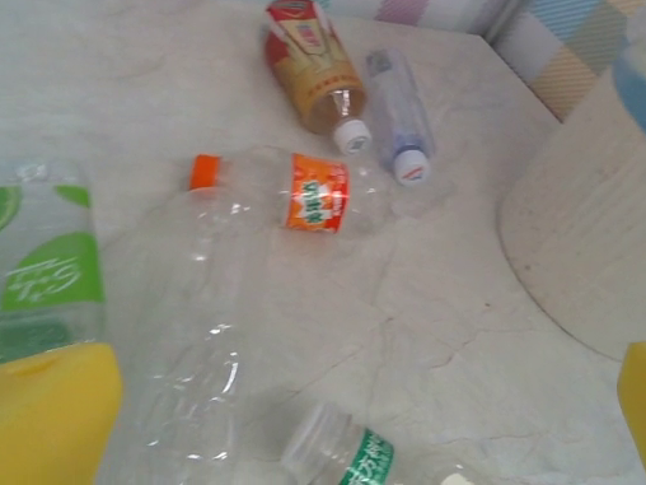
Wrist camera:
> Going sideways, which direction moves the gripper toward the red-and-tan bottle @ (309, 65): right or left?
Options: right | left
left
> Which lateral side of the orange-label bottle @ (299, 192), as seen in the photo, are the fingertips on?
Options: right | left
right
> If the gripper moves 30 centimeters forward, will its fingertips undershoot the orange-label bottle @ (299, 192)?
Options: Yes | No
No
